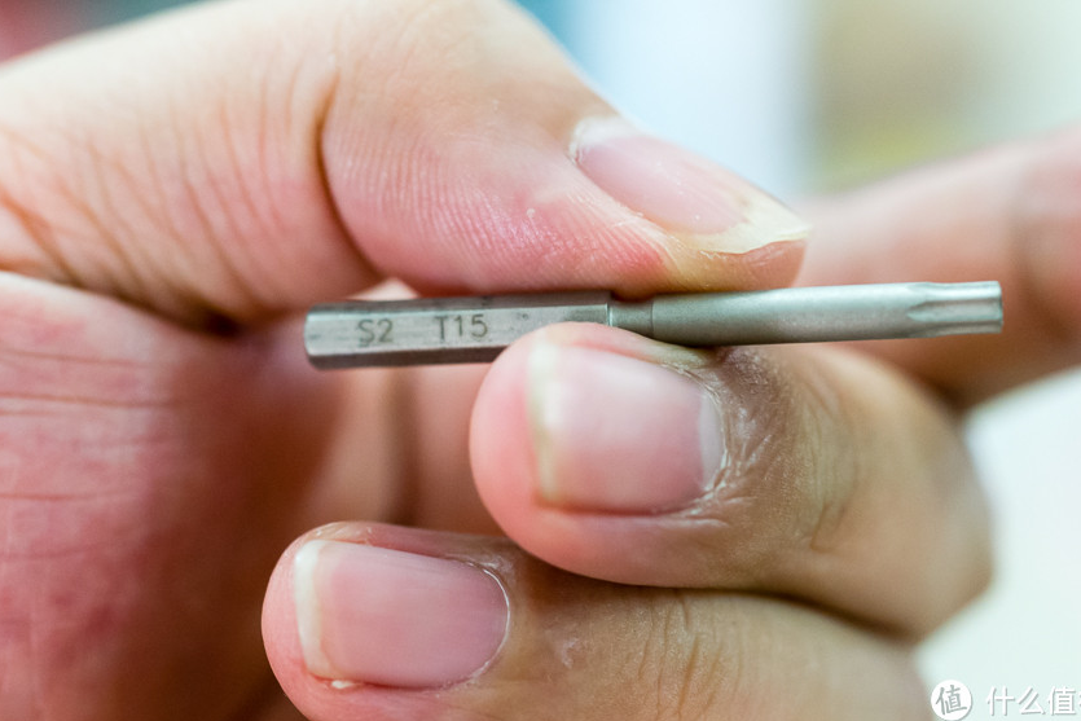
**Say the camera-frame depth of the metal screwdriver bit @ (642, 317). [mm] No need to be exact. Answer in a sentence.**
In camera coordinates, the metal screwdriver bit @ (642, 317) has a depth of 87mm.

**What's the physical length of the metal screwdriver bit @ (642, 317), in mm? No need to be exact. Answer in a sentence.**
From one end to the other, the metal screwdriver bit @ (642, 317) is roughly 45mm.

